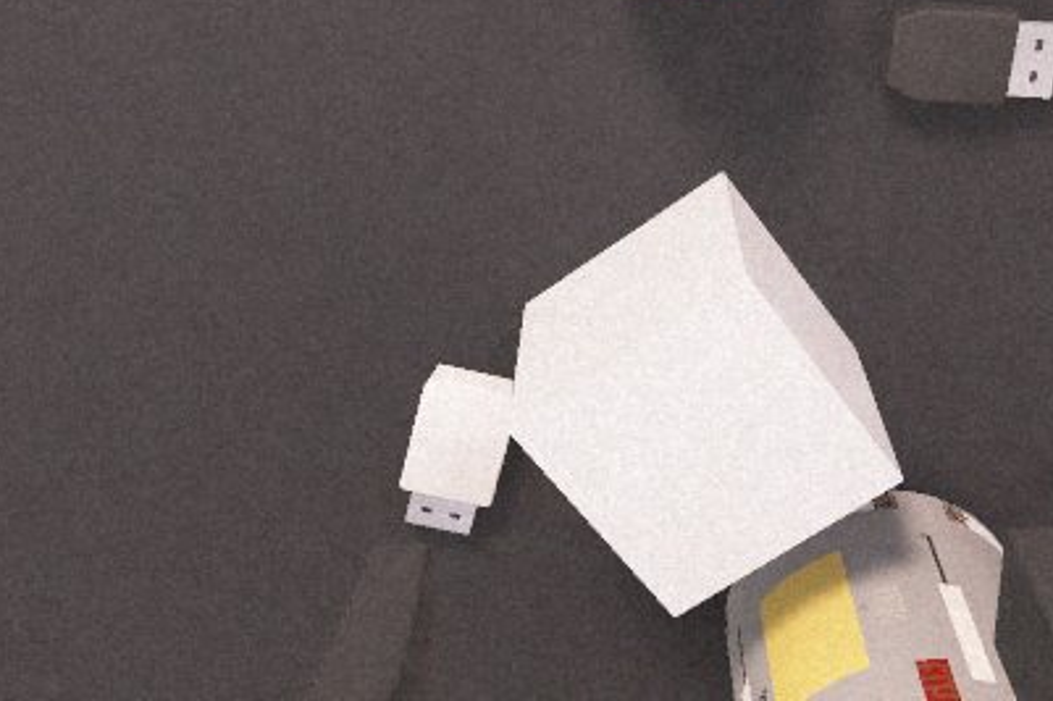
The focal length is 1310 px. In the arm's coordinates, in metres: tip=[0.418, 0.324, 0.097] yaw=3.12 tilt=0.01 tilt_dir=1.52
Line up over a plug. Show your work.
Plug: pixel (970, 53)
Where the gripper would land: (670, 186)
Gap right in the image ≈ 0.056 m
Gap up in the image ≈ 0.027 m
Image right, in the arm's axes = (cos(yaw), sin(yaw)) = (cos(3.12), sin(3.12)) = (-1.000, 0.022)
Image up, in the arm's axes = (-sin(yaw), cos(yaw)) = (-0.022, -1.000)
Move = gap right · image right + gap up · image up = 0.056 · (-1.000, 0.022) + 0.027 · (-0.022, -1.000) = (-0.057, -0.026) m
Target = tip + move = (0.418, 0.324) + (-0.057, -0.026) = (0.361, 0.298) m
Distance to move = √((-0.057)² + (-0.026)²) = 0.063 m
Lined up to begin with (within 0.02 m)? 0.063 ≥ 0.02, so no
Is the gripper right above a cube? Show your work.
Cube: pixel (697, 400)
Where the gripper would land: (670, 186)
Gap right in the image ≈ 0.002 m
Gap up in the image ≈ -0.021 m
Image right, in the arm's axes = (cos(yaw), sin(yaw)) = (cos(3.12), sin(3.12)) = (-1.000, 0.022)
Image up, in the arm's axes = (-sin(yaw), cos(yaw)) = (-0.022, -1.000)
Move = gap right · image right + gap up · image up = 0.002 · (-1.000, 0.022) + (-0.021) · (-0.022, -1.000) = (-0.002, 0.021) m
Target = tip + move = (0.418, 0.324) + (-0.002, 0.021) = (0.416, 0.345) m
Distance to move = √((-0.002)² + 0.021²) = 0.021 m
Lined up (within 0.02 m)? 0.021 ≥ 0.02, so no
